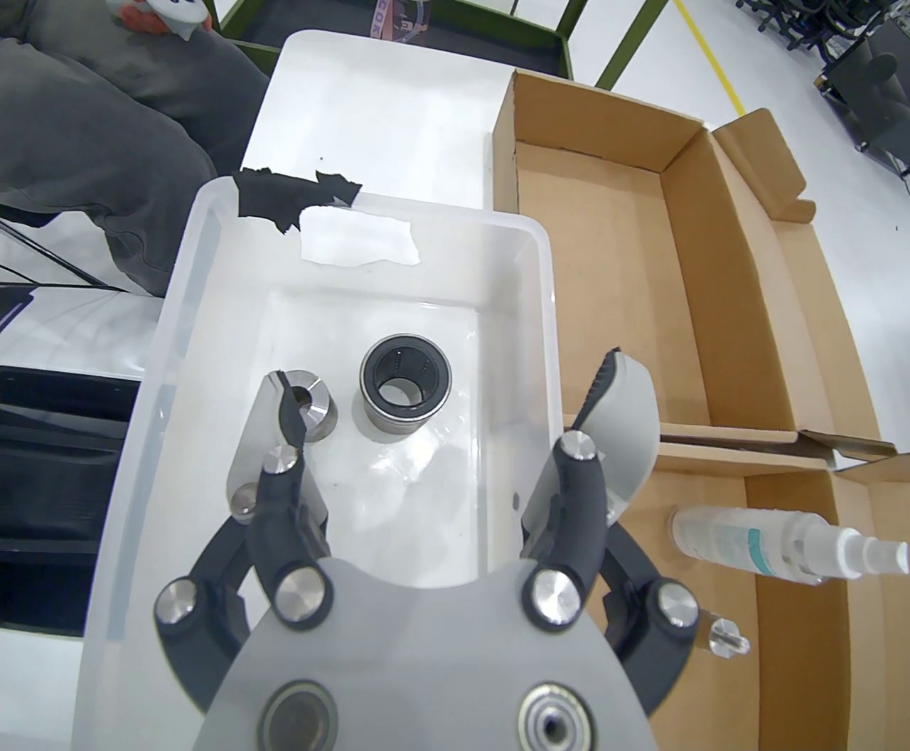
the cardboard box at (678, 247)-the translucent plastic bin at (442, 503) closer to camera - The translucent plastic bin
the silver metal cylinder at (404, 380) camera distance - 26 cm
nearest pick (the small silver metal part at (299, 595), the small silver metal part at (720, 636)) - The small silver metal part at (299, 595)
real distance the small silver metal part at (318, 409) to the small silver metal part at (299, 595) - 15 cm
